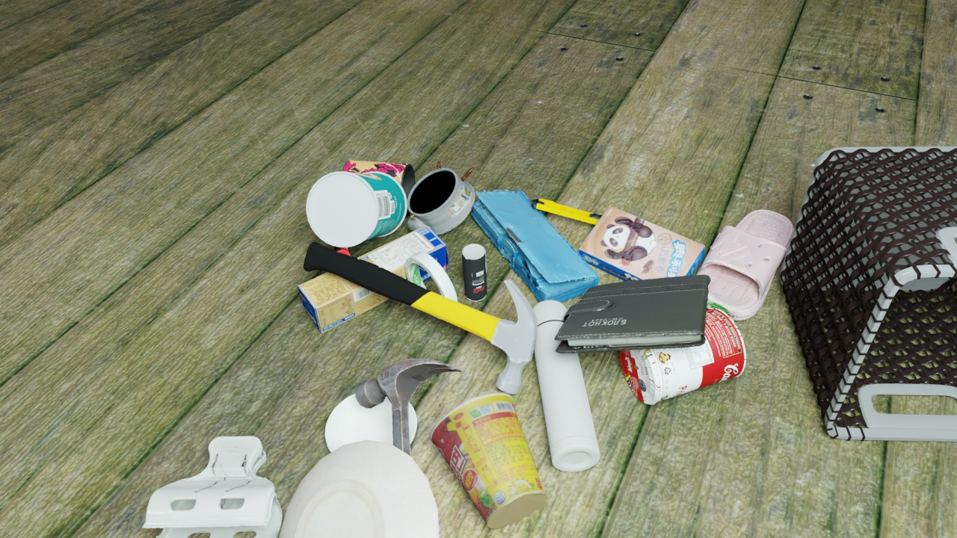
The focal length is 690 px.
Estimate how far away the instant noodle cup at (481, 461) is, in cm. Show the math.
Opposite edges: (463, 402), (521, 519)
True size ≈ 13.7 cm
Size in pixels = √((521 − 463)² + (519 − 402)²) = 131 px
Distance = focal length × true size ÷ size in pixels = 690 × 13.7 ÷ 131 = 72.2 cm
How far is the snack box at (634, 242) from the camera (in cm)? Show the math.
Opposite edges: (590, 231), (693, 274)
True size ≈ 15.6 cm
Size in pixels = √((693 − 590)² + (274 − 231)²) = 112 px
Distance = focal length × true size ÷ size in pixels = 690 × 15.6 ÷ 112 = 96.1 cm
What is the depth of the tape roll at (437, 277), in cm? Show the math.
Opposite edges: (404, 266), (455, 290)
True size ≈ 7.5 cm
Size in pixels = √((455 − 404)² + (290 − 266)²) = 56 px
Distance = focal length × true size ÷ size in pixels = 690 × 7.5 ÷ 56 = 92.4 cm
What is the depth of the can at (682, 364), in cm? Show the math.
Opposite edges: (630, 389), (739, 331)
True size ≈ 14.5 cm
Size in pixels = √((739 − 630)² + (389 − 331)²) = 123 px
Distance = focal length × true size ÷ size in pixels = 690 × 14.5 ÷ 123 = 81.3 cm
